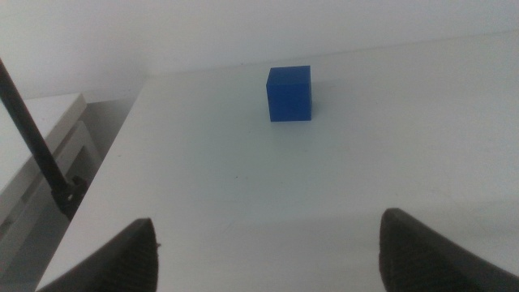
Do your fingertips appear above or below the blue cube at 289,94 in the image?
below

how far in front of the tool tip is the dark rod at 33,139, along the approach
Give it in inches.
11.3 inches

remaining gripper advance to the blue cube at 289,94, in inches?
11.9 inches

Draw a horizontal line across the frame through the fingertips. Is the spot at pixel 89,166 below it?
no

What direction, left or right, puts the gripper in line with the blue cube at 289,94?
right

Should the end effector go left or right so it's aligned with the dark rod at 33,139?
left

